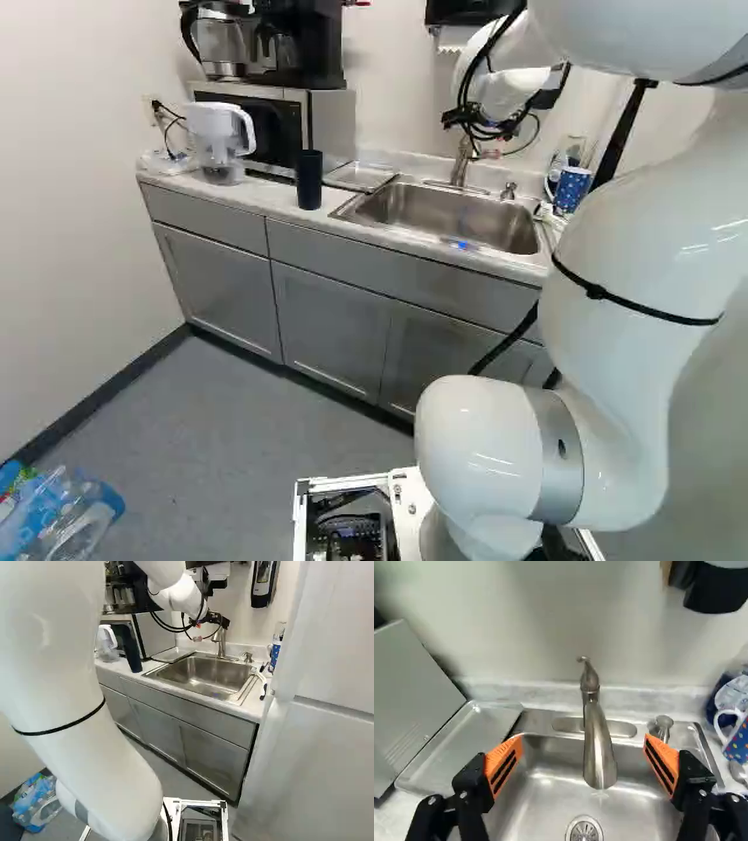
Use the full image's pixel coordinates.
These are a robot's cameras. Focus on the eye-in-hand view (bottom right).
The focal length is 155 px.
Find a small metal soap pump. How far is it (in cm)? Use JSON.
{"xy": [664, 727], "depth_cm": 40.5}
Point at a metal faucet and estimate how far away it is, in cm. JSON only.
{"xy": [598, 746], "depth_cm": 21.6}
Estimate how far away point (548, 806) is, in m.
0.52
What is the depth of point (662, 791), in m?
0.48
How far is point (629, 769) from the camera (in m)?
0.49
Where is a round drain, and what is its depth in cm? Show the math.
Pixel: (585, 835)
Edge pixels: (565, 833), (602, 833)
Size in the image = 602 - 565 = 37 px
Actual size ≈ 11.3 cm
Depth = focal length * actual size / size in the image = 155 * 11.3 / 37 = 47.3 cm
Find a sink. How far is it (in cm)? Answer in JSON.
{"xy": [547, 800], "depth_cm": 53.3}
